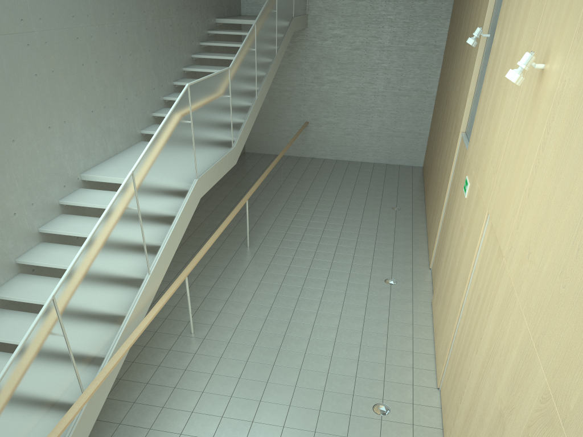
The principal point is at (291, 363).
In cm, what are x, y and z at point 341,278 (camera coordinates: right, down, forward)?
(78, -130, 745)

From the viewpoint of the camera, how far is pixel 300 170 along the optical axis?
11841 mm

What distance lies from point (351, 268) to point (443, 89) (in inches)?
195

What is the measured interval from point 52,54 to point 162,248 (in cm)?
251

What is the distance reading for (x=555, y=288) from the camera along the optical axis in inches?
94.4

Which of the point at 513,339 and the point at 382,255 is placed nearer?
the point at 513,339

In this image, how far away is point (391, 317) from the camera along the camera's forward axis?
21.7 ft

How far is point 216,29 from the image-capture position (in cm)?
968

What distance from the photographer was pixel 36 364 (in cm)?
344

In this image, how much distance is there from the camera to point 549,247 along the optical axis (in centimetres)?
257

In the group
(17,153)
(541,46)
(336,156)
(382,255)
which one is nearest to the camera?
(541,46)

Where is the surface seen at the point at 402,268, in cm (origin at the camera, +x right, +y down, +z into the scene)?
(178, -153, 779)

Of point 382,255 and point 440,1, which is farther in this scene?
point 440,1

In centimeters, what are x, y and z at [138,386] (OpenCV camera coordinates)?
(-168, 25, 533)

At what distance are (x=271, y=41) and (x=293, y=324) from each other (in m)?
5.38

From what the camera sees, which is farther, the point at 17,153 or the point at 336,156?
the point at 336,156

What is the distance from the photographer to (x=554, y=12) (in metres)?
3.07

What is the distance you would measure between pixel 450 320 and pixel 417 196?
20.7 feet

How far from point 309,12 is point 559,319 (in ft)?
38.0

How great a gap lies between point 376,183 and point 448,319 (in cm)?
694

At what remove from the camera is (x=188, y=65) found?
28.8ft

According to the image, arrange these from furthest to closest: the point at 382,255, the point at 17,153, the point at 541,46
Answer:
1. the point at 382,255
2. the point at 17,153
3. the point at 541,46

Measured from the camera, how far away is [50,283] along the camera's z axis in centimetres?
515
